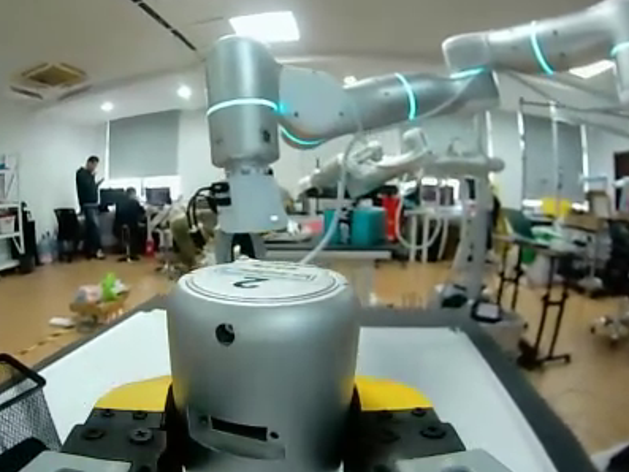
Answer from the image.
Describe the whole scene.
In the foreground, a rounded silver device with black and yellow parts sits in front of a white tabletop, with a black mesh container at the left edge. A silver robot arm with glowing blue rings extends across the top of the view. Behind it is a bright room with a wooden-looking floor, equipment, desks, shelves on the left and a person standing in dark clothes.
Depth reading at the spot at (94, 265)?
It's 3.97 m away.
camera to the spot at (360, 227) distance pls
The depth is 1.50 m.
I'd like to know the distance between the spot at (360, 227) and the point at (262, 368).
roughly 1.45 m
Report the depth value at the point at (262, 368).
It's 0.07 m away.
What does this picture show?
A silver robot arm with glowing blue rings reaches over a white table in a workshop or lab, seen from behind a rounded metal gripper part.
